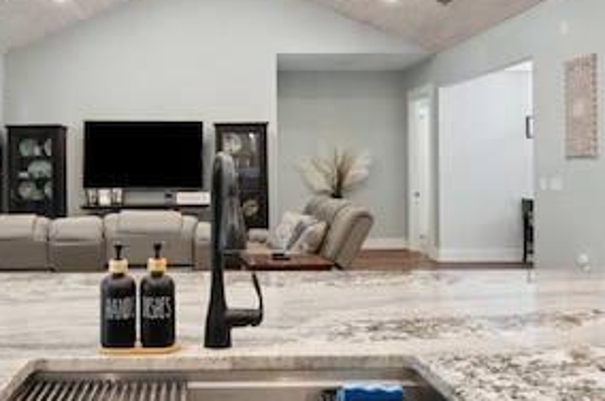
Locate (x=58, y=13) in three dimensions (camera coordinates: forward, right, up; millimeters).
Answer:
(7215, -2801, 2141)

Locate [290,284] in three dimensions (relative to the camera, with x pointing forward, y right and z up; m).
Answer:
(1.84, -0.04, -0.23)

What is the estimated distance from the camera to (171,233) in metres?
4.00

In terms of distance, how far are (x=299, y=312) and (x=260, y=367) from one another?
358 millimetres

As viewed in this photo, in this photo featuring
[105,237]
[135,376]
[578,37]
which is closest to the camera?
[135,376]

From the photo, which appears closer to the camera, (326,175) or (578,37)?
(578,37)

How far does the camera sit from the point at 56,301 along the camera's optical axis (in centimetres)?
153

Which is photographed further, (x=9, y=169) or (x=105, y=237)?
(x=9, y=169)

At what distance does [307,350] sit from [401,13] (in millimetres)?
6849

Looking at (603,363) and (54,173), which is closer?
(603,363)

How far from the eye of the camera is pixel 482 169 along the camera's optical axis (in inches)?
341

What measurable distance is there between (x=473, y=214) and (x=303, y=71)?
295 cm

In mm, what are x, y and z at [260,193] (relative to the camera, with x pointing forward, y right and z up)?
(7923, -523, 94)

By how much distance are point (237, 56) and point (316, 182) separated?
2022 millimetres

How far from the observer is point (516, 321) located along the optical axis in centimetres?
146

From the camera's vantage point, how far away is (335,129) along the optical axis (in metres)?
9.52

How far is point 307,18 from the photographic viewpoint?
8284 mm

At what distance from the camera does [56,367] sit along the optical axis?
42.8 inches

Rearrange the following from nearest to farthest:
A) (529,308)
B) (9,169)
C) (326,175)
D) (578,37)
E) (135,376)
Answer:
(135,376) < (529,308) < (578,37) < (9,169) < (326,175)

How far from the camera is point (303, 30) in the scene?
8284mm

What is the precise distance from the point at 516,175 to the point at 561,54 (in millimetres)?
3084

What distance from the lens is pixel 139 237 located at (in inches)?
158

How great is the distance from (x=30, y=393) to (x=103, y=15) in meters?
7.64
